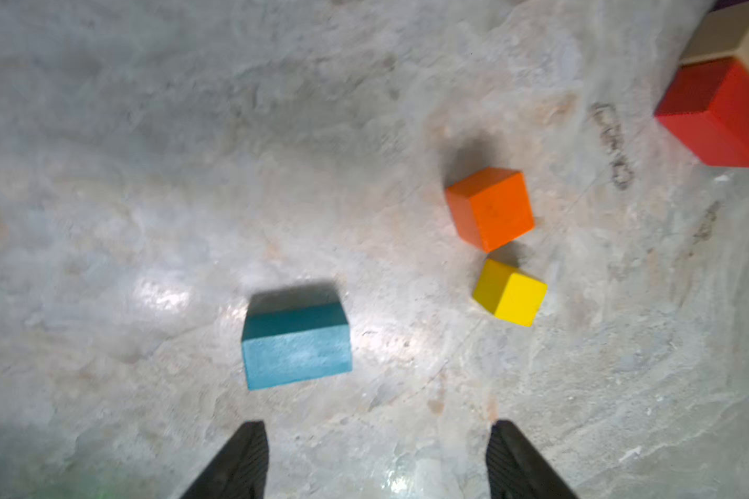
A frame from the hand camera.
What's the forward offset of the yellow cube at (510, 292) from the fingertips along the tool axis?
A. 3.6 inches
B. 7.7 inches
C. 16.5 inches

A.

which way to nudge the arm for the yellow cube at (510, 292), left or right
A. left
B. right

B.

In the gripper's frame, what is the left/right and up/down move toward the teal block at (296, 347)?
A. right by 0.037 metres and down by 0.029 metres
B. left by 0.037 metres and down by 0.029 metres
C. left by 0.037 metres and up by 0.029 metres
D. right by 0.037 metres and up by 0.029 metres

B.

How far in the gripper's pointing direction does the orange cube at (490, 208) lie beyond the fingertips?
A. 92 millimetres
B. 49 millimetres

A.

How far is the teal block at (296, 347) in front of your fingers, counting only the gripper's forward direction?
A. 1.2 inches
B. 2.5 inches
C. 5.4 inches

B.

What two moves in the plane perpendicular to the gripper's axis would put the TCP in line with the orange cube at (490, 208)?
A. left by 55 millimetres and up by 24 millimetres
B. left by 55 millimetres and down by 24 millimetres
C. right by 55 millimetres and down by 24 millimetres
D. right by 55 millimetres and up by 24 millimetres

D.

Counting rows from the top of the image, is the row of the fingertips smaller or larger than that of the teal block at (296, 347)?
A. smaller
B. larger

B.

